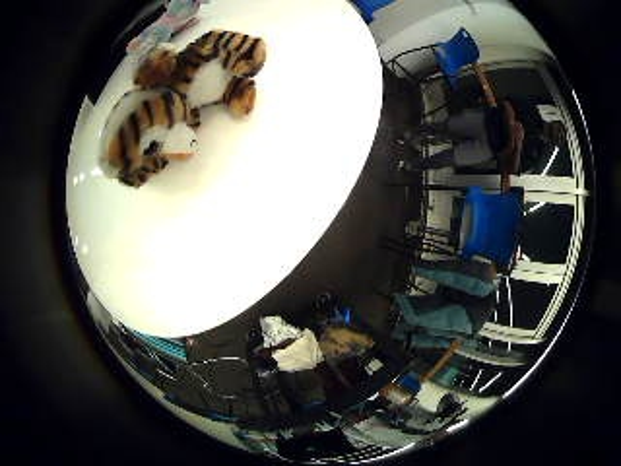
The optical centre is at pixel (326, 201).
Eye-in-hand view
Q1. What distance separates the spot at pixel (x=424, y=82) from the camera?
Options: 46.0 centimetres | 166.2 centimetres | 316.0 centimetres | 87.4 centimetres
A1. 166.2 centimetres

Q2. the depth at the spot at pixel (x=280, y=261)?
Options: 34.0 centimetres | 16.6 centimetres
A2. 16.6 centimetres

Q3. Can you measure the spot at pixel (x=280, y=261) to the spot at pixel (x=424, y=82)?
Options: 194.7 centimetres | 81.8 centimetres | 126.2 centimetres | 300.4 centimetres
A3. 300.4 centimetres

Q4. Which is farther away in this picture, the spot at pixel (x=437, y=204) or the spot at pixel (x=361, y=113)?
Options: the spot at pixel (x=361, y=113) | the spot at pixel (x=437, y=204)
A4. the spot at pixel (x=437, y=204)

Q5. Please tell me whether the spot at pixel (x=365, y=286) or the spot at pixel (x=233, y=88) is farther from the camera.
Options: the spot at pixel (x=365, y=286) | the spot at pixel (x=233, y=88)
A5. the spot at pixel (x=365, y=286)

